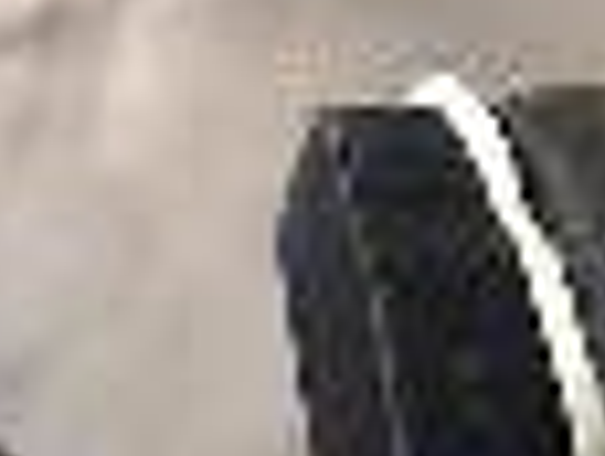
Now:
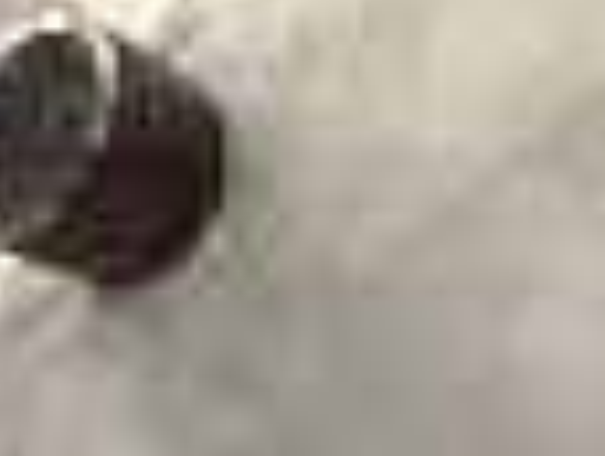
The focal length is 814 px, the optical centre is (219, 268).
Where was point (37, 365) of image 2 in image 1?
[122, 55]
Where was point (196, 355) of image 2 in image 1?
[366, 8]
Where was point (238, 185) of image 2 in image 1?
out of view
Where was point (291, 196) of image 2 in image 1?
out of view
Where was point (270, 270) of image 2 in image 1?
out of view
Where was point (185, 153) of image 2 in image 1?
out of view
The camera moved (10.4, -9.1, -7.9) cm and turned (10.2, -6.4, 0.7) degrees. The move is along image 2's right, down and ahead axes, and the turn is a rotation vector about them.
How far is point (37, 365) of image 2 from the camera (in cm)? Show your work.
In image 1: (122, 55)
Lens distortion: small
Without the rotation = (122, 55) rotated by (-10.2, 6.4, -0.7) degrees = (213, 206)
Disparity in x = 213 − 37 = 176 px
Pixels from centre = 213 − 219 = -6 px
Depth = (focal length × move right − pixels from centre × move ahead) / disparity = (814 × 10.4 − (-6) × (-7.9)) / 176 = (8465.6 − 47.4) / 176 = 8418.2 / 176 = 47.8 cm
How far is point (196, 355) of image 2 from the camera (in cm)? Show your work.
In image 1: (366, 8)
Lens distortion: too large to triangulate
Depth ≈ 39.7 cm
